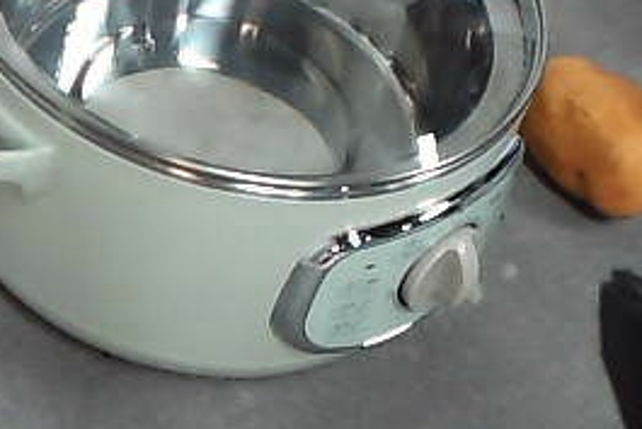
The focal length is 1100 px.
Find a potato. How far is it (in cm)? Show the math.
Position in the image: (599, 136)
Endpoints: (576, 196), (628, 81)
Size in the image = sqrt((628 - 576)^2 + (196 - 81)^2) = 126 px
Actual size: about 6.5 cm
Depth = focal length * actual size / size in the image = 1100 * 6.5 / 126 = 56.7 cm
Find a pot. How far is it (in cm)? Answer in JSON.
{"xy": [233, 54], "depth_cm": 56.5}
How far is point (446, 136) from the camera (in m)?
0.406
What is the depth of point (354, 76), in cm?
53.8
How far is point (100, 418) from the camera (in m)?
0.439
